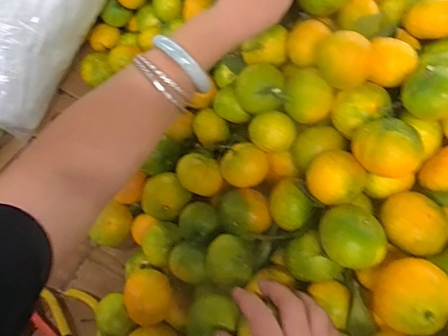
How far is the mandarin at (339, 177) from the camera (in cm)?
38.9
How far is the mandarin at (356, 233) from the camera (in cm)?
36.7
